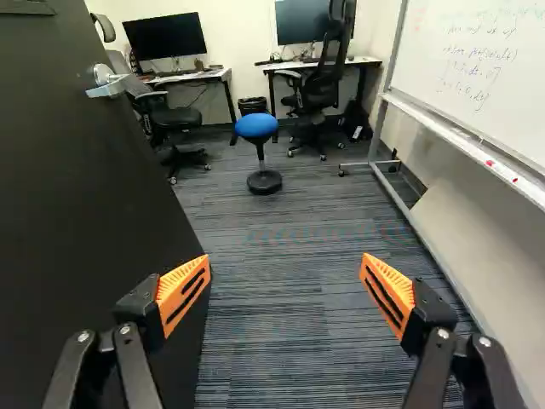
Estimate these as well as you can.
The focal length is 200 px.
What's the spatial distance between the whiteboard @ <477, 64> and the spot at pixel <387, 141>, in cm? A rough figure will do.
140 centimeters.
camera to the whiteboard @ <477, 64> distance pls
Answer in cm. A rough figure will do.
76 centimeters.
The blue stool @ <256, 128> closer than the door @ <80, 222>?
No.
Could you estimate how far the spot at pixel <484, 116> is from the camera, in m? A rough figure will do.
0.75 meters.
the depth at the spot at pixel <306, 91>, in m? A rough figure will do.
1.82 meters.
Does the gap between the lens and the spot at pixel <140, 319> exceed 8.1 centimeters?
Yes.
